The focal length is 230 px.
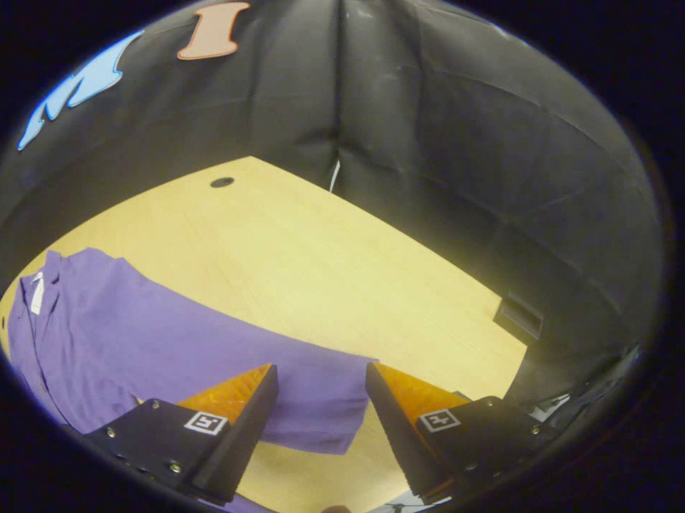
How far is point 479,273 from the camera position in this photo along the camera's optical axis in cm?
51.9

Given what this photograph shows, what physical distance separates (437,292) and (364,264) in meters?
0.089

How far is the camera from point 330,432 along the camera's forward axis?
0.119 metres

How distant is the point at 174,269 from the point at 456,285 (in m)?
0.335

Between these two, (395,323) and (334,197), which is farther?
(334,197)

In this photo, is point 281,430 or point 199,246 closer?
point 281,430

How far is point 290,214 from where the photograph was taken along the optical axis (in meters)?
0.316

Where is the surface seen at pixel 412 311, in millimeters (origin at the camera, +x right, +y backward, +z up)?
(71, -216, -61)

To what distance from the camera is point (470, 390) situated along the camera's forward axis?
0.152 meters

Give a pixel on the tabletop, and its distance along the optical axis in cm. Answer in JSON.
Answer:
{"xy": [307, 249], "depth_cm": 26.7}

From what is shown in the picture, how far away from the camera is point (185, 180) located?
0.398 meters

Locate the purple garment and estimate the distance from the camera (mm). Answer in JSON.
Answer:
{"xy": [137, 335], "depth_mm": 144}

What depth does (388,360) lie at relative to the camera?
0.175m

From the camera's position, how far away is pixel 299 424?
0.397 ft

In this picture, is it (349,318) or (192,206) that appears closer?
(349,318)

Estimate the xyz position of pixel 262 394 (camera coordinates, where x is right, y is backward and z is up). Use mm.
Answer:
(-39, -91, -79)

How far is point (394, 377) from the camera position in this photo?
11.2 centimetres

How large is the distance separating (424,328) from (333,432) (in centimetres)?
13.4

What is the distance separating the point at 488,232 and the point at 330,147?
0.492 meters
